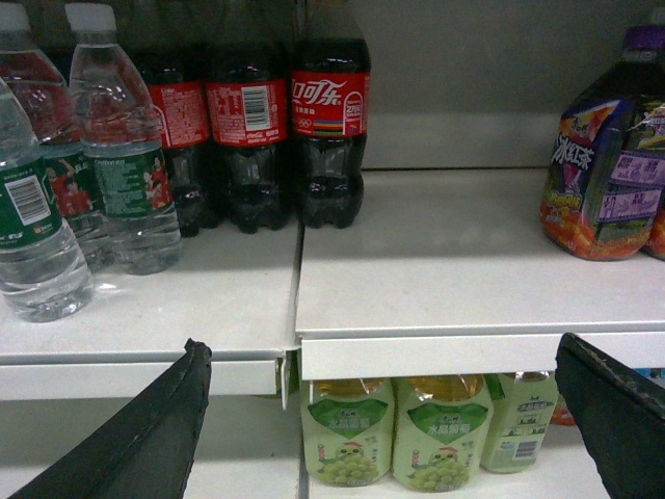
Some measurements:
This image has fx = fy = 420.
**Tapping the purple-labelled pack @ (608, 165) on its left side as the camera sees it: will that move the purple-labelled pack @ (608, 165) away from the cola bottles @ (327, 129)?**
yes

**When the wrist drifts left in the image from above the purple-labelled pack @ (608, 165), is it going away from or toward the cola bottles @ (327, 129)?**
toward

